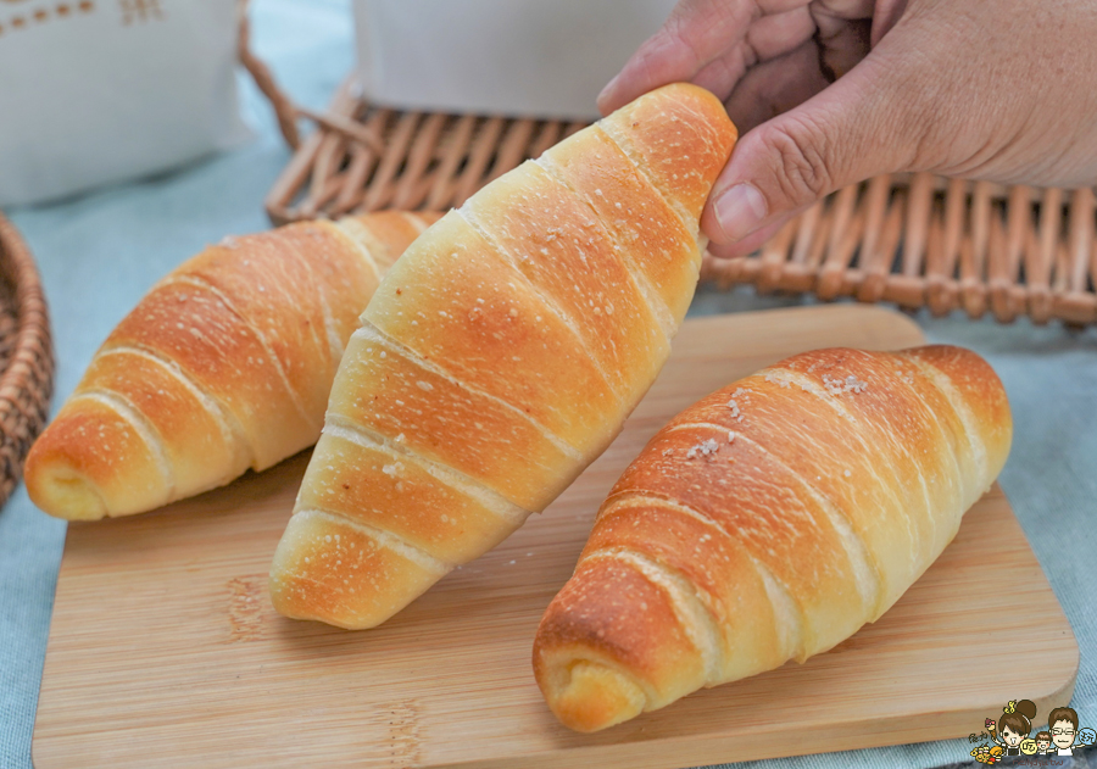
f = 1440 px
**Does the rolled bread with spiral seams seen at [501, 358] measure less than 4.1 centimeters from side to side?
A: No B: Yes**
A

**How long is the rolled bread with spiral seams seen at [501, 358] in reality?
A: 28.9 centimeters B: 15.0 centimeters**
B

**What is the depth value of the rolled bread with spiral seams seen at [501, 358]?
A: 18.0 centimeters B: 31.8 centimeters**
B

